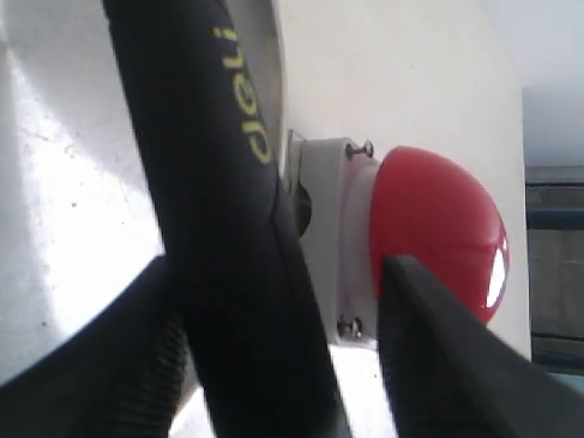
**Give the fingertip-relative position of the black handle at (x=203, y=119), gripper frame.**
0.014m left, 0.044m up and 0.017m back in the gripper frame.

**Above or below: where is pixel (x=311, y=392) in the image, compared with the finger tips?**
In the image, pixel (x=311, y=392) is below the finger tips.

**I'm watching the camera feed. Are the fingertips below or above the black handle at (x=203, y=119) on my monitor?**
The fingertips appear below the black handle at (x=203, y=119) in the picture.

